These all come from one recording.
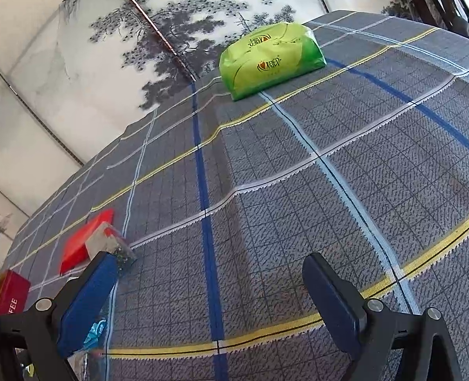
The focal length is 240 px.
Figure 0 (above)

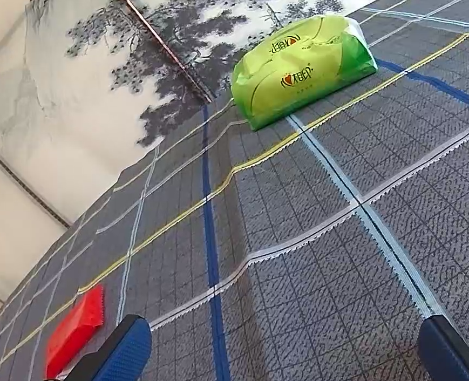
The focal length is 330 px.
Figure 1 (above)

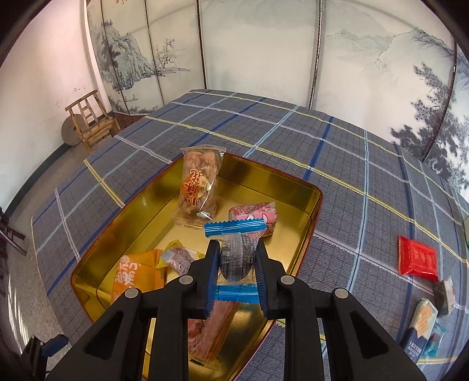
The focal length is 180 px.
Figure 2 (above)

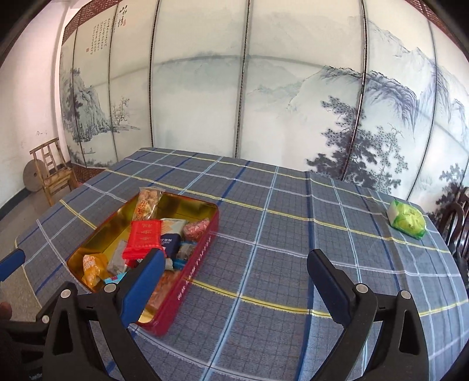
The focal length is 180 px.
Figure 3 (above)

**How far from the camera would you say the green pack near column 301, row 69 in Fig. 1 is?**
Approximately 11.1 inches.

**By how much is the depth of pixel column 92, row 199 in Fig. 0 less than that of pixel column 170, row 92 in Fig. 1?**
11.9 inches.

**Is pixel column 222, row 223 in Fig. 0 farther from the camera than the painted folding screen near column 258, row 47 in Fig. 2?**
Nope.

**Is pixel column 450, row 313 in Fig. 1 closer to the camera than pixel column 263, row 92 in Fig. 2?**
Yep.

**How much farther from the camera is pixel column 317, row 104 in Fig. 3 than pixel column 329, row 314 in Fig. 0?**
20.3 inches.

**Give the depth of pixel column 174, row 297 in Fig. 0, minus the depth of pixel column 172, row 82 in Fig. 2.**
-28.4 inches.

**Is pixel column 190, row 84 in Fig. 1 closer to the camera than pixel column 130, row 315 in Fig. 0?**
Nope.

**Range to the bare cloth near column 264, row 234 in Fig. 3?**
Approximately 13.4 inches.

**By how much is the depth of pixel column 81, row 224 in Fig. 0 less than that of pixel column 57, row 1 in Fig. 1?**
8.5 inches.

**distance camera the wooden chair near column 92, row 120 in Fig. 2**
Approximately 54.3 inches.

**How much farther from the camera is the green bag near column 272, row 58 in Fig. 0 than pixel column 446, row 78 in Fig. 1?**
2.3 inches.

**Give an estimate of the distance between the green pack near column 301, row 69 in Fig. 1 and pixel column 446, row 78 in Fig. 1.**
Approximately 5.0 inches.

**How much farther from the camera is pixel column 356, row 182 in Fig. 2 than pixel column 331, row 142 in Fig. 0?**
3.0 inches.

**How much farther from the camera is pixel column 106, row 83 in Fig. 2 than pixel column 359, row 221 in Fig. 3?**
30.3 inches.

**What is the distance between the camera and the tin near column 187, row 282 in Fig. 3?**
Approximately 8.7 inches.

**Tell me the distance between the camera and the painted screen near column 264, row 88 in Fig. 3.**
Approximately 24.8 inches.

